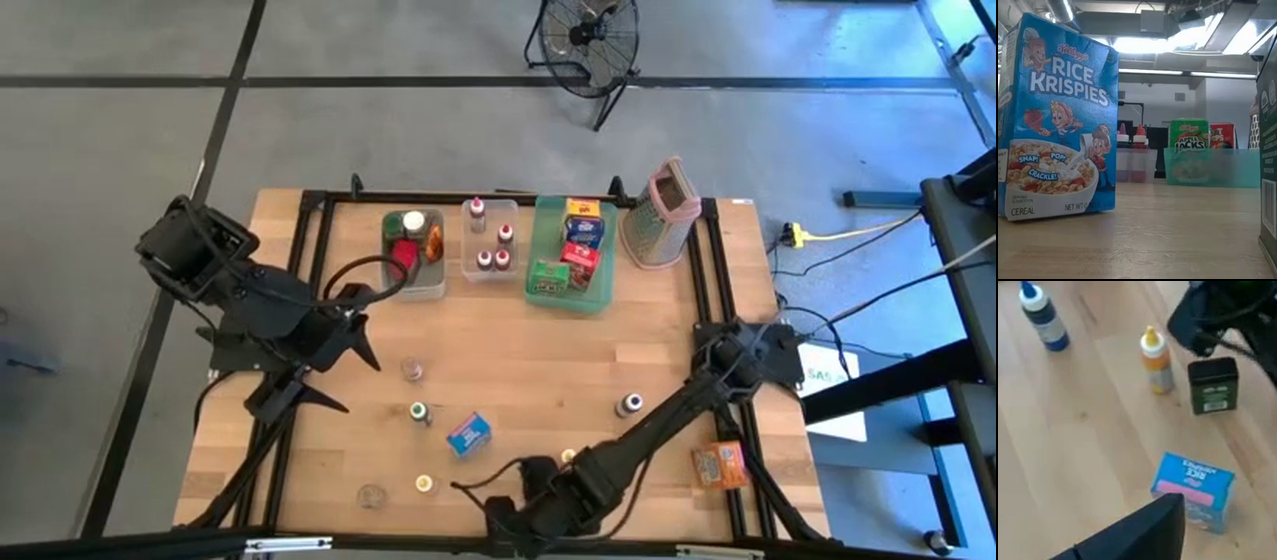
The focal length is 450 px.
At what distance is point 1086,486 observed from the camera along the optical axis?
1.863 ft

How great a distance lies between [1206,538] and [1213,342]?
0.233 metres

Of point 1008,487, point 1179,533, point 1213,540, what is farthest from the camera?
point 1008,487

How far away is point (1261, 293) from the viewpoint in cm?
40.3

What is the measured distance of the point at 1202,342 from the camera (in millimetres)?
417

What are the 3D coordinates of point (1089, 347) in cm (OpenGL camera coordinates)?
(-6.1, 10.0, -65.6)

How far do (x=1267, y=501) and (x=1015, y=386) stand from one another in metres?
0.363

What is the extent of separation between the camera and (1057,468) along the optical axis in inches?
22.99

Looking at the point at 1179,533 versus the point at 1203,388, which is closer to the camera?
the point at 1179,533

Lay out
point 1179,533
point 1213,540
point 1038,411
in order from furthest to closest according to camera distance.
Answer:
point 1038,411, point 1213,540, point 1179,533

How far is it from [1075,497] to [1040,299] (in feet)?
0.786

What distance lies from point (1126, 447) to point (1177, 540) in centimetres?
48.2

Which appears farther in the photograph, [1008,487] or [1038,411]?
[1038,411]

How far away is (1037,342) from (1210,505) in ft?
1.243

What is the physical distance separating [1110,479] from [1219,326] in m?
0.248

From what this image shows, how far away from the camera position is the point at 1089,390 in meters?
0.627

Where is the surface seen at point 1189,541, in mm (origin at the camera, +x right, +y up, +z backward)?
(61, -141, -517)

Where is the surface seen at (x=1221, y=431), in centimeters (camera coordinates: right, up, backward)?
(10.8, -1.4, -57.1)

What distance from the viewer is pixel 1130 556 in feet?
0.251

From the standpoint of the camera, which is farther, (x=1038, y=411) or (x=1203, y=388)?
(x=1038, y=411)

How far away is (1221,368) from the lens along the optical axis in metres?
0.515

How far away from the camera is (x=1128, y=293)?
689 millimetres

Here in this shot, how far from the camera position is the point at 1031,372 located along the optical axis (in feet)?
2.136
